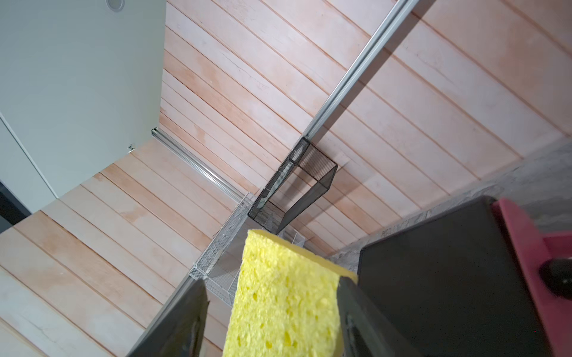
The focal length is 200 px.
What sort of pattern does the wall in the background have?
It has long, pale pinkish planks with a wood-like grain, running side by side.
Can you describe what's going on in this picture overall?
A gripper with two dark fingers is at a yellow, sponge-like block in a tilted view of what looks like a kitchen. Behind it are a wall of pale pinkish wooden planks with a metal rail, a wire rack and a small black open-framed holder. A flat dark panel and part of a pink object are on the right, and a pale cabinet-like surface is at the upper left.
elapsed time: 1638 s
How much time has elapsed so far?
1638 s
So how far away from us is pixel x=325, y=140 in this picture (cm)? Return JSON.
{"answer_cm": 62.8}
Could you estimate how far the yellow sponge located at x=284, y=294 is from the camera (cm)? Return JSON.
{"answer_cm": 11.6}
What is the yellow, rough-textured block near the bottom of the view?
A sponge
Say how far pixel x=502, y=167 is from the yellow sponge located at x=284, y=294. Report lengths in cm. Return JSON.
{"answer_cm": 62.1}
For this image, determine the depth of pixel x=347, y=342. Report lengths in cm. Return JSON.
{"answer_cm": 8.2}
